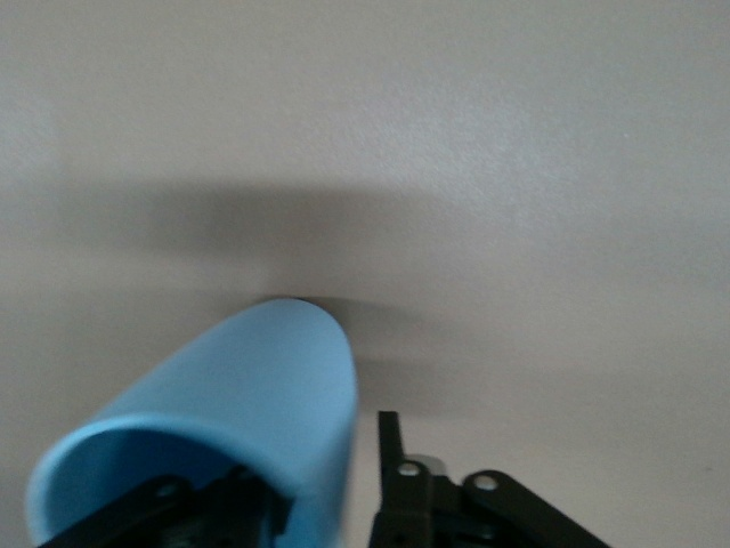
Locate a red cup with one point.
not in view
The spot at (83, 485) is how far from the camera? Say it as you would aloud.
one hundred eighteen millimetres
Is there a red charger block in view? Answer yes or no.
no
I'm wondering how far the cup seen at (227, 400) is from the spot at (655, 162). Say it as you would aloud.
one hundred ninety-seven millimetres
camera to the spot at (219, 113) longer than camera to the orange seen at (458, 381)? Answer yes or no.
not in this picture
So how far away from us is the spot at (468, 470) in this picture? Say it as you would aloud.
two hundred twenty-two millimetres
